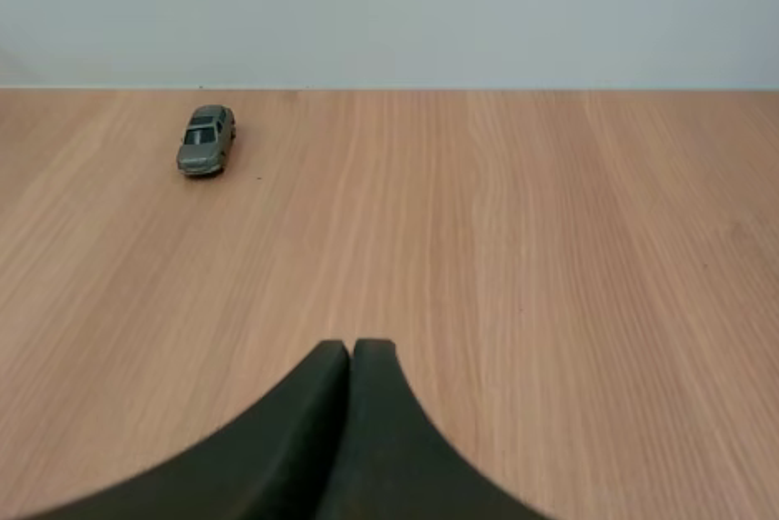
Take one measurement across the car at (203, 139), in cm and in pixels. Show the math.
Real size ≈ 2.8 cm
Edge pixels: (184, 133), (228, 148)
Apparent size = sqrt((228 - 184)^2 + (148 - 133)^2) = 46 px
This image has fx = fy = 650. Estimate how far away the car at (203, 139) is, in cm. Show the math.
Depth = focal length * real size / apparent size = 650 * 2.8 / 46 = 39.6 cm
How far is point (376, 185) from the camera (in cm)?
38.5
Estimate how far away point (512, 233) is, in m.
0.349
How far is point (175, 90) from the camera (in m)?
0.492
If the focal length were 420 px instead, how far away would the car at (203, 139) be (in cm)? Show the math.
Depth = focal length * real size / apparent size = 420 * 2.8 / 46 = 25.6 cm
